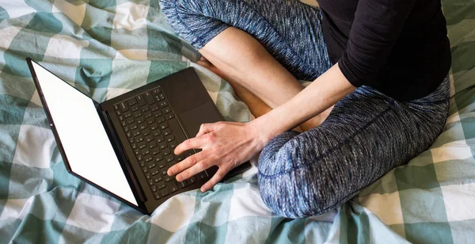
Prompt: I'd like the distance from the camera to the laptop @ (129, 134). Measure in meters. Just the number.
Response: 1.42

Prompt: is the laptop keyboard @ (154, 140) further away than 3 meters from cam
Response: no

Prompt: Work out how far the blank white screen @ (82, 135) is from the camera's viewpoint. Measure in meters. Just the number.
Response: 1.36

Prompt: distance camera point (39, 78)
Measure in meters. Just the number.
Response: 1.38

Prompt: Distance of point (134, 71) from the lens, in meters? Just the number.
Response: 1.53

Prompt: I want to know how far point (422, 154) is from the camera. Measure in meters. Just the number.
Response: 1.34

